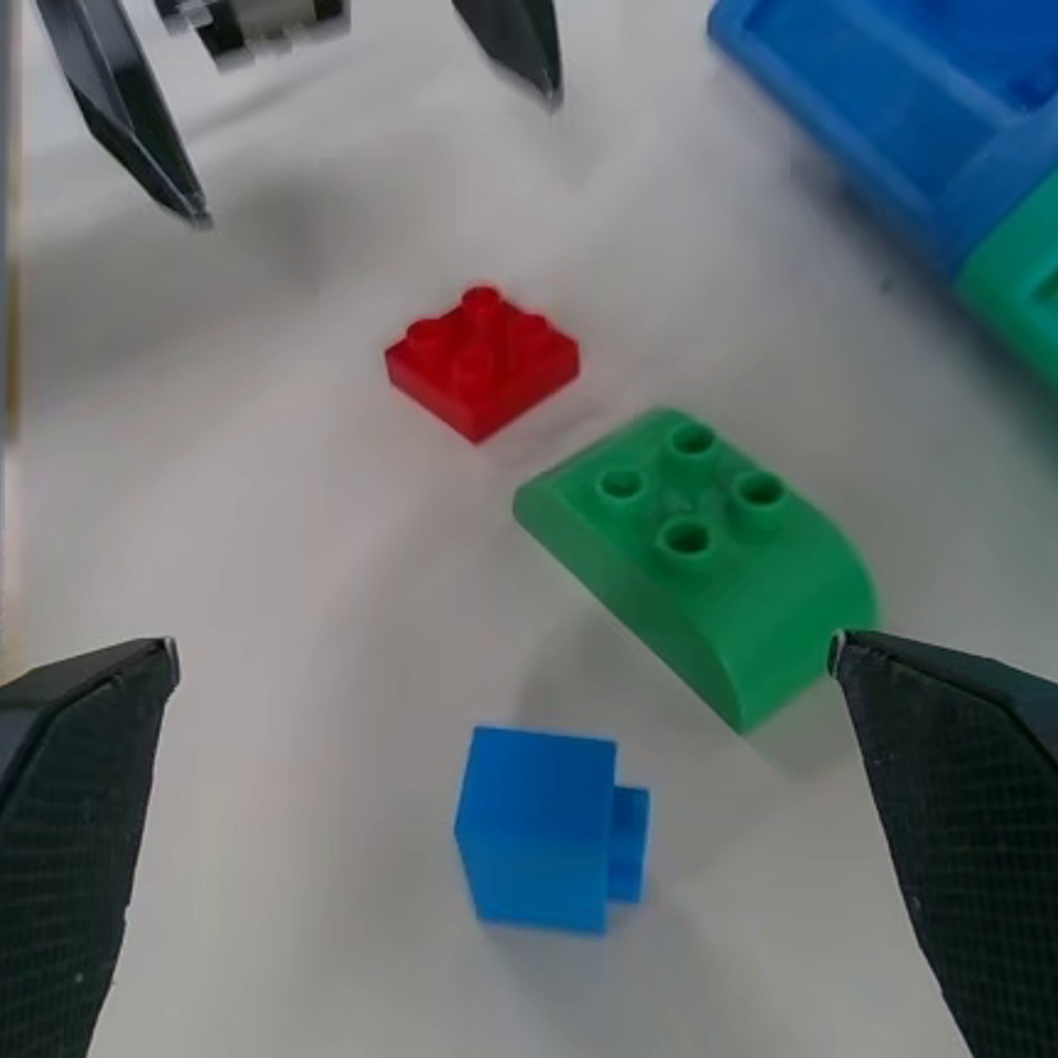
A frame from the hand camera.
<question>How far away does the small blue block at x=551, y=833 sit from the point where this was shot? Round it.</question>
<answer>13 centimeters</answer>
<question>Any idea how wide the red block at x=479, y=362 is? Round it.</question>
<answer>3 centimeters</answer>
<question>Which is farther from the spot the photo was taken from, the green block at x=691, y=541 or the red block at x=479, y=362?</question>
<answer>The red block</answer>
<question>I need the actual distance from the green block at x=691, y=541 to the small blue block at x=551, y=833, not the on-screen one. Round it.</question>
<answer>7 centimeters</answer>
